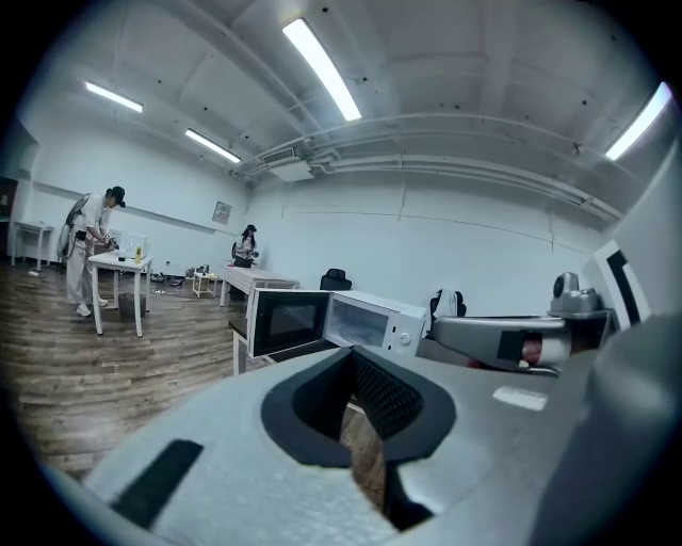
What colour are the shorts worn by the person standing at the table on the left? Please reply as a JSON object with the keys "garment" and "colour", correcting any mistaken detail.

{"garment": "long trousers, not shorts", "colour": "white or off-white"}

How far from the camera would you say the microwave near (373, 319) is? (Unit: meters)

0.92

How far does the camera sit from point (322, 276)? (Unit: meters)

2.59

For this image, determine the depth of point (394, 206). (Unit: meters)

2.43

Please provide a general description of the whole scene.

The photo shows a fisheye view of a large room with white walls, a wood-look floor and bright strip lights overhead. Two people stand at separate tables in the background, while a white microwave stands nearer the camera. Parts of a gripper with dark, textured jaws fill the foreground.

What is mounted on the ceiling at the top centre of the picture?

It is a long, lit tube-style light fixture.

